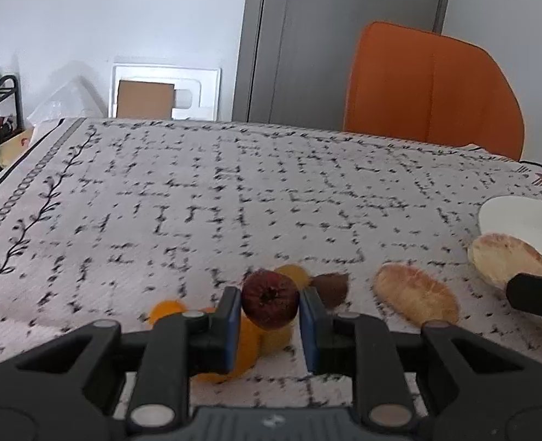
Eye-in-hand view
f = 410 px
Estimate how far from the lens pixel [246, 79] is. No need to be exact.
1640 millimeters
Estimate how far from the lens pixel [443, 396] is. No need to be exact.
73 millimeters
Estimate how far from the lens pixel [104, 238] is. No need to be exact.
282 millimeters
Estimate how far from the lens pixel [77, 270] is. No need to be exact.
248 millimeters
